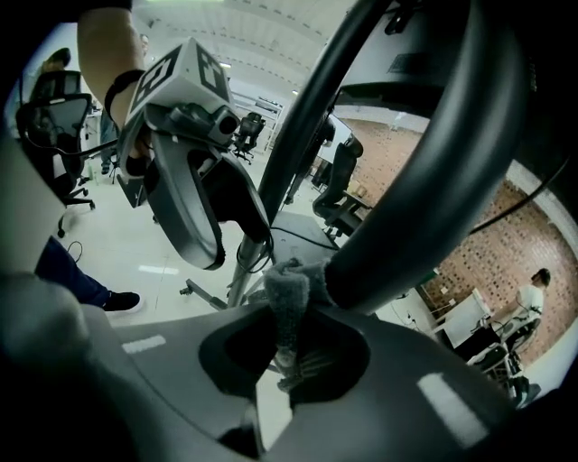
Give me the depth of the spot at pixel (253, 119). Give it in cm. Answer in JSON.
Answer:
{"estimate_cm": 232.0}
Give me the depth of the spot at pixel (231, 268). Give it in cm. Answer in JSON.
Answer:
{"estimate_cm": 86.4}
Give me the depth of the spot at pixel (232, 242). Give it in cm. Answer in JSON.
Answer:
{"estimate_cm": 107.0}
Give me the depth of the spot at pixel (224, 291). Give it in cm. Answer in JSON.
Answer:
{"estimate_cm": 71.2}
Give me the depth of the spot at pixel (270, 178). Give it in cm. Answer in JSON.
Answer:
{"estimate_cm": 21.9}
